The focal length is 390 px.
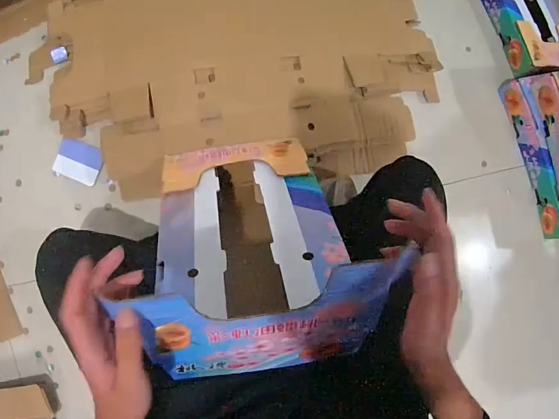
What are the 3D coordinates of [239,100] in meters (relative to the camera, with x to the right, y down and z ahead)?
(-0.073, -0.211, 0.732)

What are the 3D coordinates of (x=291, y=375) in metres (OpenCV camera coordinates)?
(0.018, 0.201, 0.450)

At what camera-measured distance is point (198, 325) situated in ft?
1.17

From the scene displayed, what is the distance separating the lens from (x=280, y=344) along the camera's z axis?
1.317 ft

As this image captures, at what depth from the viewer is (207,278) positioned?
474 mm

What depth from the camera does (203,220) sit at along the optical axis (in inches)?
21.97

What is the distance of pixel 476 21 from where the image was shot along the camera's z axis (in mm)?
895

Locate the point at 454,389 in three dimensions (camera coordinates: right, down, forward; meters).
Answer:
(0.179, 0.173, 0.332)

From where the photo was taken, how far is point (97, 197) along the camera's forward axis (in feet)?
2.45

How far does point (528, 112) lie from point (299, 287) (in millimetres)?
757

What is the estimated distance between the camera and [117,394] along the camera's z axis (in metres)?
0.29

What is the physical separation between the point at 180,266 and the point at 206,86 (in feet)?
1.30

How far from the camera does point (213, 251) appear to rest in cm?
51.0

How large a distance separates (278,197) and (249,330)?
255mm

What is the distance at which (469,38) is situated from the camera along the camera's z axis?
0.88 meters

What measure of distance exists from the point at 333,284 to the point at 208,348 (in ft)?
0.49

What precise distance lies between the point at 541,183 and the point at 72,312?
3.281 ft

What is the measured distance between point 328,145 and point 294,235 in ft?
0.98
